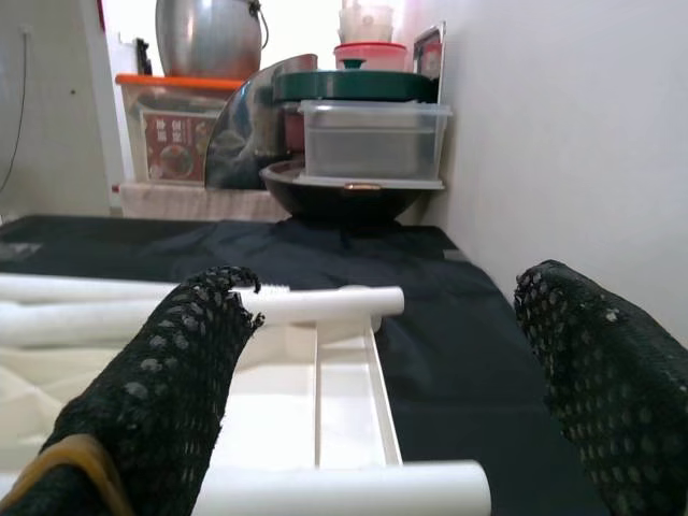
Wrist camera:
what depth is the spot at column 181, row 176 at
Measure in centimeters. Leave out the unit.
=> 119.6
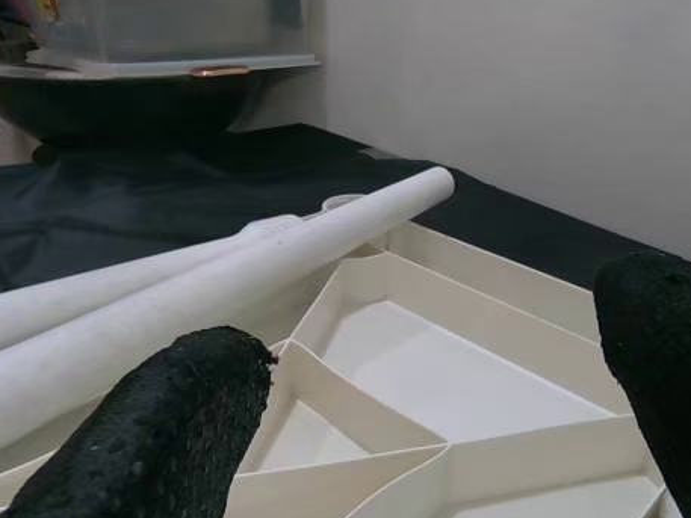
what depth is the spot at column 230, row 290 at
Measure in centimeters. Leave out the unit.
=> 34.1
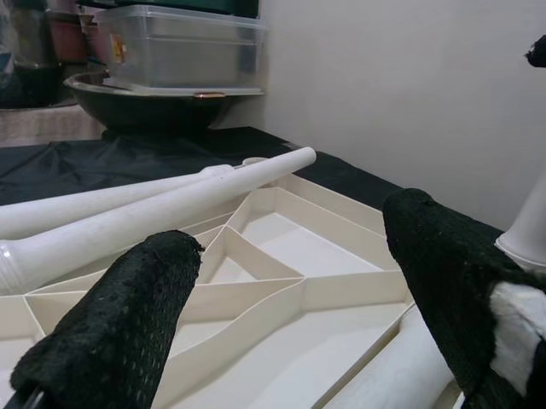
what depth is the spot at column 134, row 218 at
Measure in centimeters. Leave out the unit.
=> 29.8
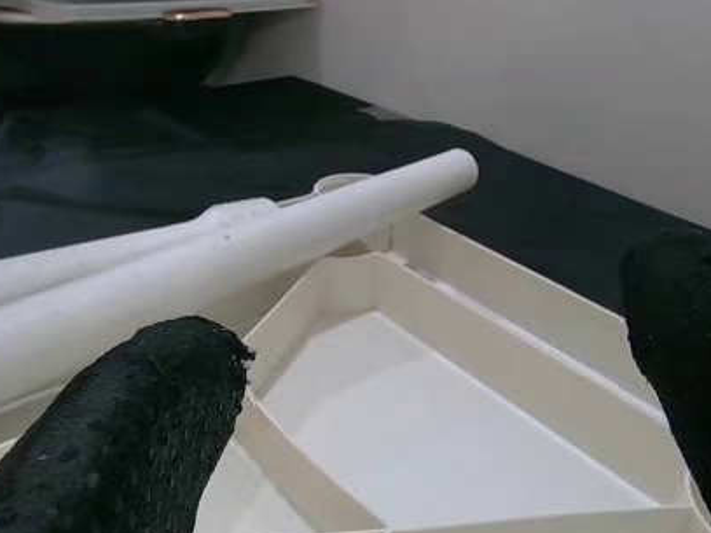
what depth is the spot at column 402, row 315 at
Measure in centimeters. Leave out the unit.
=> 36.2
